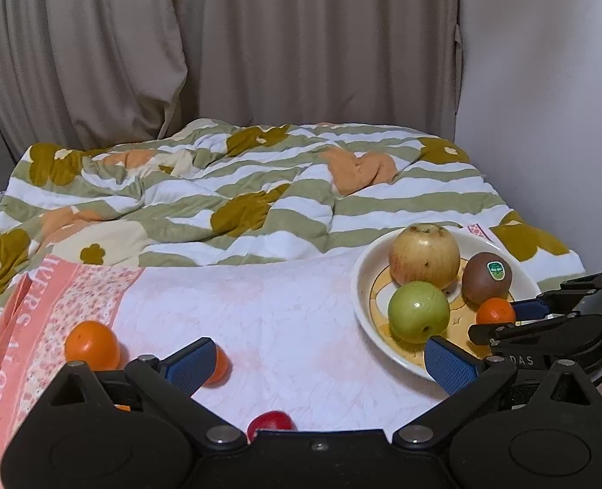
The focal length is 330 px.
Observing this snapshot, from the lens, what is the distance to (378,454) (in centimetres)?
5.3

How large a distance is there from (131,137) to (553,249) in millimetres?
1466

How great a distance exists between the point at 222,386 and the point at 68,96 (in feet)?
4.609

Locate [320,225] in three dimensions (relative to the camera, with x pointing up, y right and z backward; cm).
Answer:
(4.1, 4.2, -69.9)

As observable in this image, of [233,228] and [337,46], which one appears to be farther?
[337,46]

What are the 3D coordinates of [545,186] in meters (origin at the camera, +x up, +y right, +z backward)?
(0.183, 0.710, -0.752)

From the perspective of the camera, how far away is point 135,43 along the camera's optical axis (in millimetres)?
948

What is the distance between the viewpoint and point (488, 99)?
0.958 metres

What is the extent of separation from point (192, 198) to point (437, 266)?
0.675 meters

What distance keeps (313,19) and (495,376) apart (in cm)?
134.2

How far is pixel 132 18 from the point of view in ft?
2.888

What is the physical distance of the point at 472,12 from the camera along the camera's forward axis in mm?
883

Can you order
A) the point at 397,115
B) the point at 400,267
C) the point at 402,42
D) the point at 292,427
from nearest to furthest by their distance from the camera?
the point at 292,427, the point at 400,267, the point at 402,42, the point at 397,115

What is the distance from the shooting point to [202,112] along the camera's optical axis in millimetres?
1271

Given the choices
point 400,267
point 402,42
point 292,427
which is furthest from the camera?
point 402,42

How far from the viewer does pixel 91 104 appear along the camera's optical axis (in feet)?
3.487

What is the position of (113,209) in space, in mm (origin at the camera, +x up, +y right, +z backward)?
(106, -529, -810)

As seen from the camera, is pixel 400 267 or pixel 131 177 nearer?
pixel 400 267

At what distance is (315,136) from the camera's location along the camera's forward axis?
3.634ft

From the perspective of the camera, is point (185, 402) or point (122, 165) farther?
point (122, 165)

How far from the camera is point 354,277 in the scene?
0.980 feet

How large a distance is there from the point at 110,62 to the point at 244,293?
1.246 meters

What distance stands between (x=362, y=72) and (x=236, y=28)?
0.551 metres
